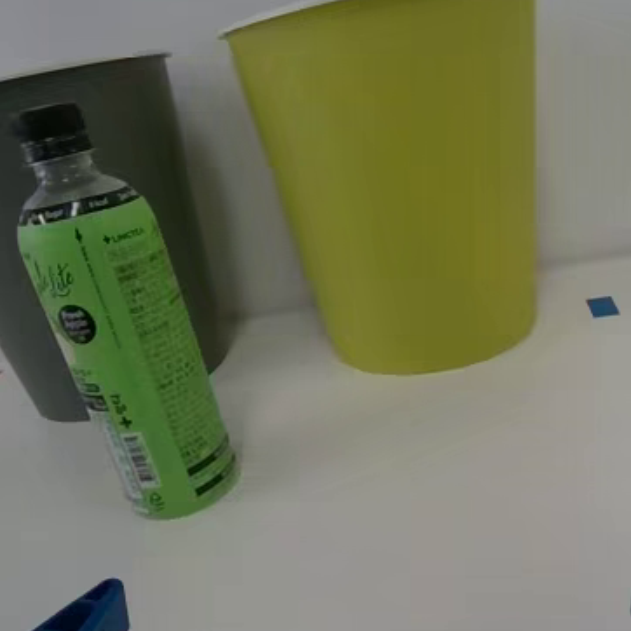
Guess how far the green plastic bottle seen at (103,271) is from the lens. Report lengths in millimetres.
303 millimetres
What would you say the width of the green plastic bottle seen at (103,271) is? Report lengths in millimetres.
61 millimetres
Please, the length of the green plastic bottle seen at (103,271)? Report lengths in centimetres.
20.5 centimetres
